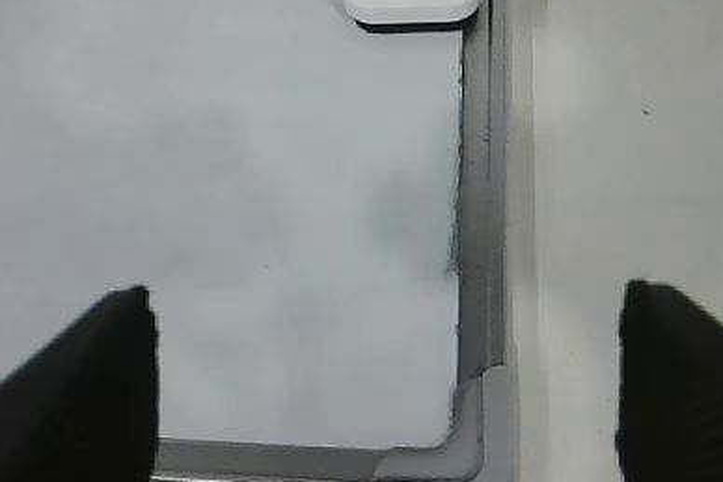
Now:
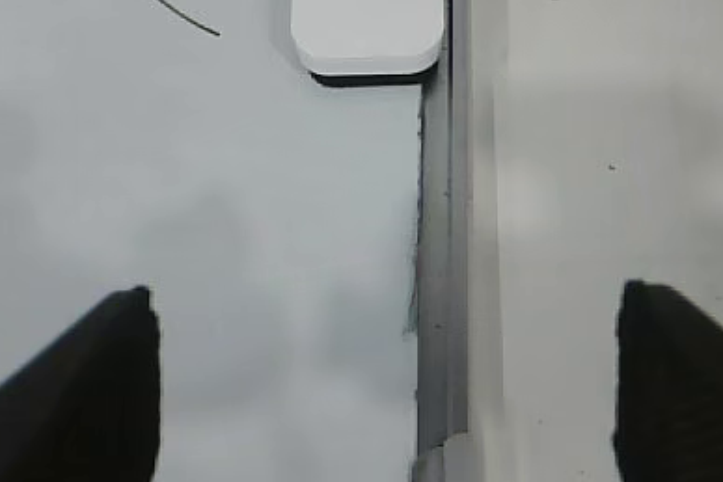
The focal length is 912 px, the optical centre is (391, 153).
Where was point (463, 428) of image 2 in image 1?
[499, 362]
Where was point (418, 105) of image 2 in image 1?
[459, 50]
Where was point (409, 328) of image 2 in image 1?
[450, 268]
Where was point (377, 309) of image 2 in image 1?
[420, 249]
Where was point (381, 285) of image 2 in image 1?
[423, 227]
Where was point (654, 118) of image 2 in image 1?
[689, 62]
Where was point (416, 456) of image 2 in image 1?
[457, 385]
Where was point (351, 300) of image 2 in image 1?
[395, 240]
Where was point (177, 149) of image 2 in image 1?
[229, 95]
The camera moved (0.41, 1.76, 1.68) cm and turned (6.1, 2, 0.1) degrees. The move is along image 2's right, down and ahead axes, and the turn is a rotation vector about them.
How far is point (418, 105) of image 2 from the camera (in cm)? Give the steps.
In image 1: (459, 50)
Lens distortion: small
Without the rotation = (459, 50) rotated by (-6.1, -2, -0.1) degrees = (427, 148)
Parallax in y = 148 - 105 = 43 px
Pixels from centre = 148 - 153 = -5 px
Depth = (focal length · move down - pixels from centre · move ahead) / parallax = (912 · 1.76 - (-5) · 1.68) / 43 = (1605.12 - (-8.4)) / 43 = 1613.52 / 43 = 37.5 cm
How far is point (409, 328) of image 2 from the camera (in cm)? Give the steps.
In image 1: (450, 268)
Lens distortion: small
Without the rotation = (450, 268) rotated by (-6.1, -2, -0.1) degrees = (419, 368)
Parallax in y = 368 - 328 = 40 px
Pixels from centre = 368 - 153 = 215 px
Depth = (focal length · move down - pixels from centre · move ahead) / parallax = (912 · 1.76 - 215 · 1.68) / 40 = (1605.12 - 361.2) / 40 = 1243.92 / 40 = 31.1 cm
